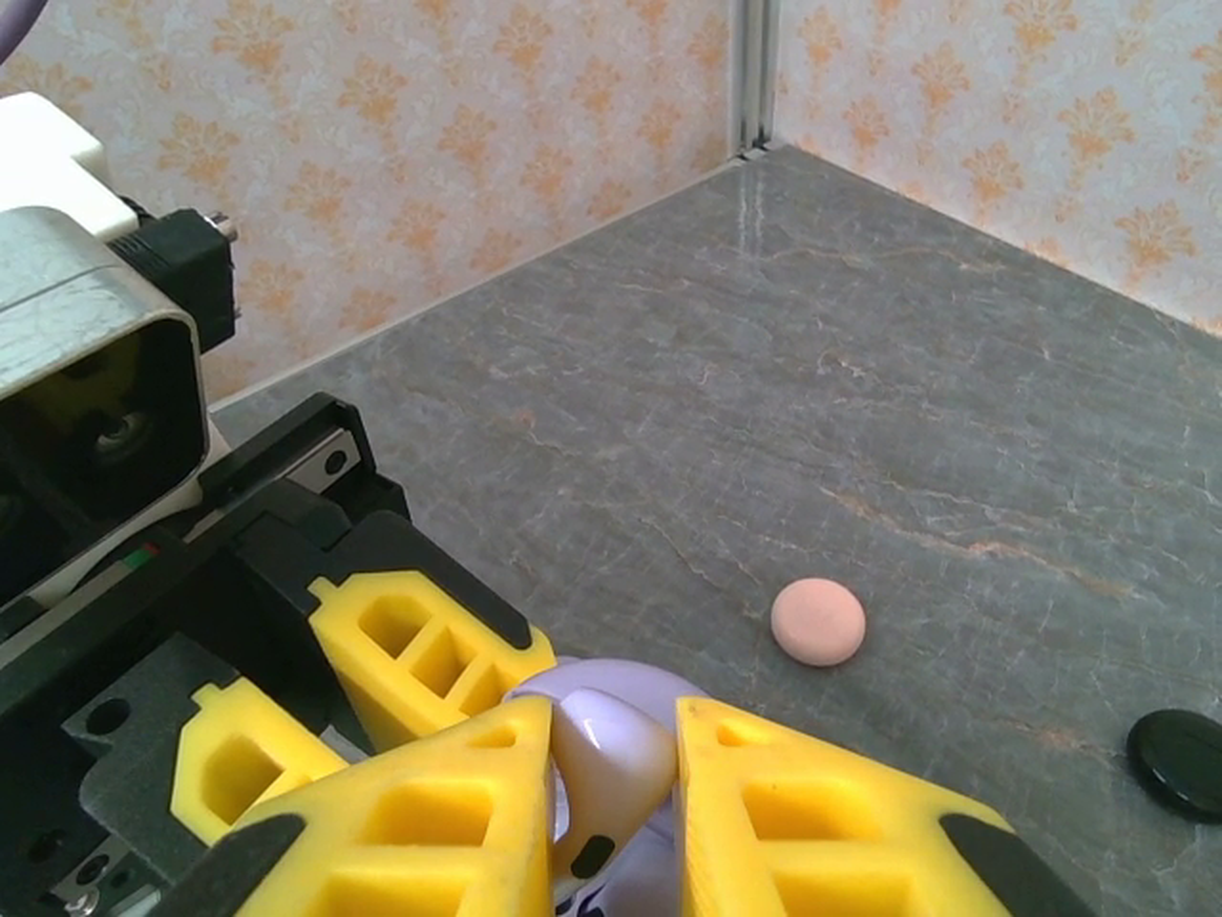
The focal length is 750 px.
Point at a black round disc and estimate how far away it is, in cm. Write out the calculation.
Pixel: (1173, 744)
Edge pixels: (1174, 711), (1174, 807)
Size in the image = 807 - 711 = 96 px
True size ≈ 4.2 cm
Depth = focal length * true size / size in the image = 750 * 4.2 / 96 = 32.8 cm
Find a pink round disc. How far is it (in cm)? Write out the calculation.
Pixel: (816, 612)
Edge pixels: (772, 622), (863, 622)
Size in the image = 863 - 772 = 91 px
True size ≈ 4.8 cm
Depth = focal length * true size / size in the image = 750 * 4.8 / 91 = 39.6 cm
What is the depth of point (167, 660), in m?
0.120
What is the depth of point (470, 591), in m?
0.139
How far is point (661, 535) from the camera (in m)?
0.467
